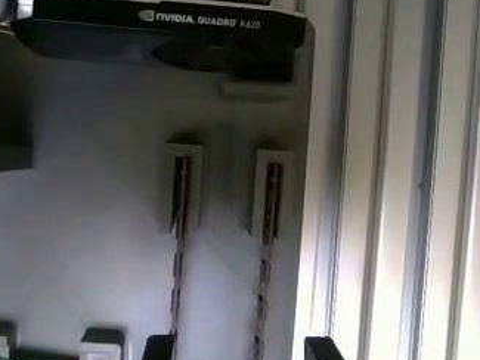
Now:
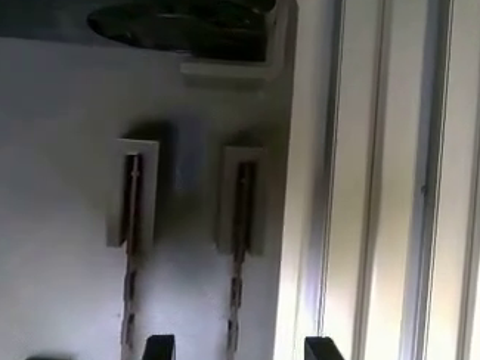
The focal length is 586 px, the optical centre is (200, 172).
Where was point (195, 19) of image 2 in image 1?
[240, 49]
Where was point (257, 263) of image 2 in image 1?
[282, 247]
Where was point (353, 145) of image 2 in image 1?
[362, 147]
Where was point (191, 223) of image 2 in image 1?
[226, 213]
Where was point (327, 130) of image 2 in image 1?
[339, 134]
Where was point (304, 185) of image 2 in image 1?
[321, 180]
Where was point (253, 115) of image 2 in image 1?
[278, 122]
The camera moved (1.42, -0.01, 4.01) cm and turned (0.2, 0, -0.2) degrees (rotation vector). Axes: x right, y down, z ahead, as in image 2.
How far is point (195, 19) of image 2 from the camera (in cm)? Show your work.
Same point in image 1: (240, 49)
Lens distortion: small
With the camera's turn undone = (240, 49) rotated by (-0.2, 0, 0.2) degrees = (240, 51)
Parallax in x = 240 - 195 = 45 px
Pixels from centre = 240 - 200 = 40 px
Depth = (focal length * move right - pixels from centre * move ahead) / parallax = (586 * 1.42 - 40 * 4.01) / 45 = (832.12 - 160.4) / 45 = 671.72 / 45 = 14.9 cm
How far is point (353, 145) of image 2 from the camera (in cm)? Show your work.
Same point in image 1: (362, 147)
Lens distortion: small
With the camera's turn undone = (362, 147) rotated by (-0.2, 0, 0.2) degrees = (362, 150)
Parallax in x = 362 - 353 = 9 px, too small to triangulate
Depth by eye: about 21.2 cm
